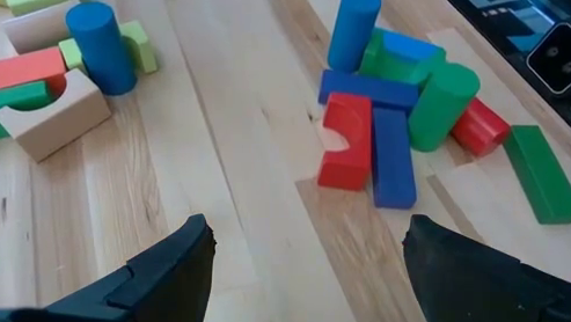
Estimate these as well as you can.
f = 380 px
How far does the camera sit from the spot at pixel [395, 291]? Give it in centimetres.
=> 22.0 cm.
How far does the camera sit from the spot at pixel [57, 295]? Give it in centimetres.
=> 20.1 cm.
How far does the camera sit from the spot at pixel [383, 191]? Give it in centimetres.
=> 24.1 cm.
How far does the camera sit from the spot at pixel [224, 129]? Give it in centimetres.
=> 27.6 cm.
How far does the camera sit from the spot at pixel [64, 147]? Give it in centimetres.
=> 25.5 cm.
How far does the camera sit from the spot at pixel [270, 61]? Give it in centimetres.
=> 31.9 cm.
